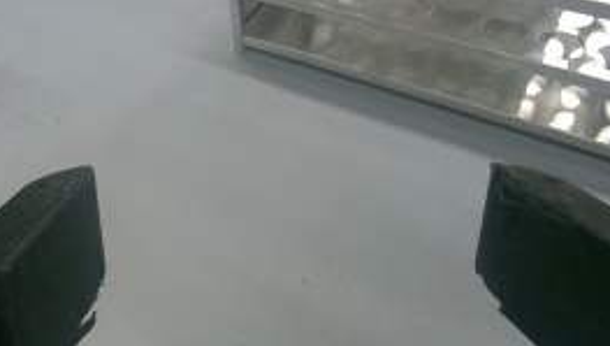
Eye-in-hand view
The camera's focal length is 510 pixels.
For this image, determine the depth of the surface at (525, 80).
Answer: I'd estimate 23.0 centimeters.
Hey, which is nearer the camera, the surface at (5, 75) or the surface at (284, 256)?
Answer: The surface at (284, 256) is closer.
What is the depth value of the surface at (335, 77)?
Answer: I'd estimate 27.7 centimeters.
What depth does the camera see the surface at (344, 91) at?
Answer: It's about 27.0 centimeters away.
